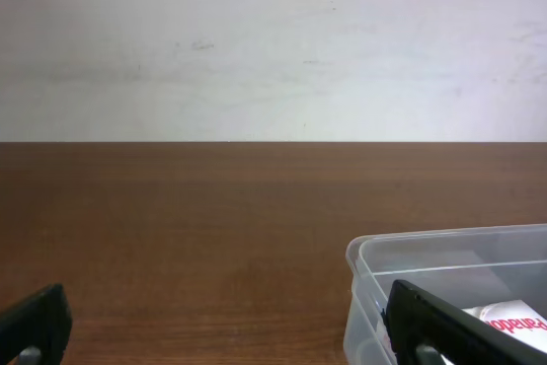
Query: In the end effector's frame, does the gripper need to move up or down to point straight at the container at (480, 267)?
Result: down
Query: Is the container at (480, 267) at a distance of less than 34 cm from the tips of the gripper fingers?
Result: yes
